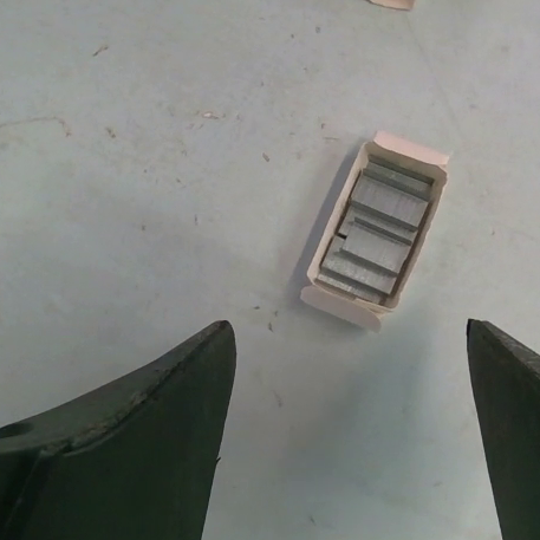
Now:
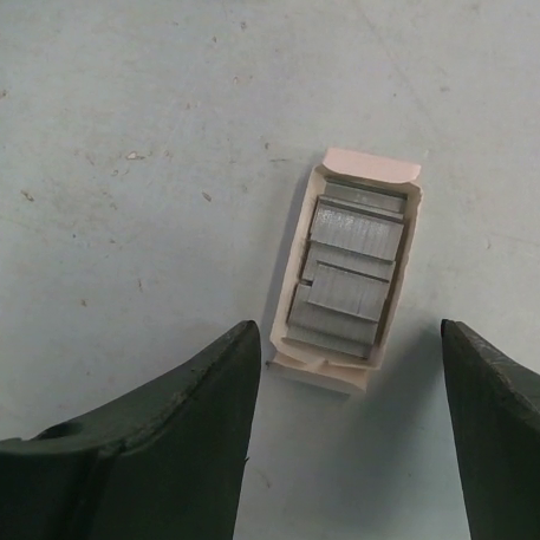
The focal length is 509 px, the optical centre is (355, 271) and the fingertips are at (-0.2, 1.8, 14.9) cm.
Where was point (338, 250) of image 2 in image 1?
[373, 212]
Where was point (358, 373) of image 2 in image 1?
[376, 314]
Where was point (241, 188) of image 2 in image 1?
[296, 155]
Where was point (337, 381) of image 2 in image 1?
[357, 312]
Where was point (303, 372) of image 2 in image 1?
[328, 306]
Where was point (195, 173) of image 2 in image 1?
[259, 137]
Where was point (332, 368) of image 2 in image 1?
[353, 305]
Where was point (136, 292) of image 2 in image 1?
[191, 225]
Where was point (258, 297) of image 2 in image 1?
[297, 244]
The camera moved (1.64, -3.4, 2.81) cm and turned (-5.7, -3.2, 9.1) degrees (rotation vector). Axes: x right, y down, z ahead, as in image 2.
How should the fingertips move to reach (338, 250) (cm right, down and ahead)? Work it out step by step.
In image 1: (373, 212)
Lens distortion: small
Corrected for the turn = (373, 212) rotated by (5.7, 3.2, -9.1) degrees = (388, 155)
Parallax in y = 155 - 250 = -95 px
Pixels from centre = 155 - 271 = -116 px
Depth = (focal length · move down - pixels from centre · move ahead) / parallax = (509 · (-3.4) - (-116) · 2.81) / (-95) = (-1730.6 - (-325.96)) / (-95) = -1404.64 / (-95) = 14.8 cm
Right of the camera = (x - centre x) · depth / focal length = (338 - 355) · 14.8 / 509 = -0.5 cm
Down from the camera = (y - centre y) · depth / focal length = (250 - 271) · 14.8 / 509 = -0.6 cm
From the fingertips = (right, down, depth) - fingertips = (-0.5, -0.6, 14.8) - (-0.2, 1.8, 14.9) = (-0.3, -2.4, -0.1) cm
Between the fingers? no
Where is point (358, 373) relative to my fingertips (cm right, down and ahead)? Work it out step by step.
In image 1: (376, 314)
Lens distortion: small
Corrected for the turn = (376, 314) rotated by (5.7, 3.2, -9.1) degrees = (407, 257)
Parallax in y = 257 - 373 = -116 px
Pixels from centre = 257 - 271 = -14 px
Depth = (focal length · move down - pixels from centre · move ahead) / parallax = (509 · (-3.4) - (-14) · 2.81) / (-116) = (-1730.6 - (-39.34)) / (-116) = -1691.26 / (-116) = 14.6 cm
Right of the camera = (x - centre x) · depth / focal length = (358 - 355) · 14.6 / 509 = 0.1 cm
Down from the camera = (y - centre y) · depth / focal length = (373 - 271) · 14.6 / 509 = 2.9 cm
From the fingertips = (right, down, depth) - fingertips = (0.1, 2.9, 14.6) - (-0.2, 1.8, 14.9) = (0.3, 1.1, -0.3) cm
Between the fingers? yes
